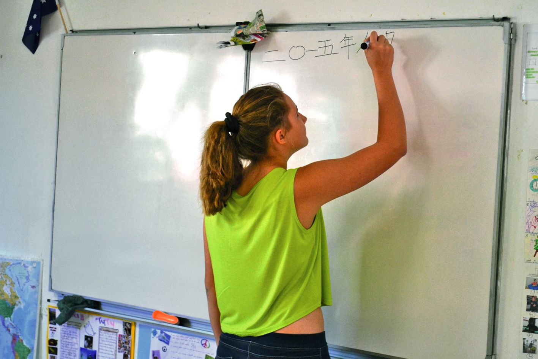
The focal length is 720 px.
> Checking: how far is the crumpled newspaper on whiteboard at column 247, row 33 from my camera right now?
Its depth is about 2.78 m.
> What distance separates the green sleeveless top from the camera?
That's 2.18 m.
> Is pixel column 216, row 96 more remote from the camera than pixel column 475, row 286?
Yes.
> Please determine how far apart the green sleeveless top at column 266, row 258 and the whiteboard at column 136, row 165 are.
Just about 1.13 m.
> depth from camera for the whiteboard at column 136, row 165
Its depth is about 3.10 m.
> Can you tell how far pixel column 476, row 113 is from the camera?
2.50 m from the camera.
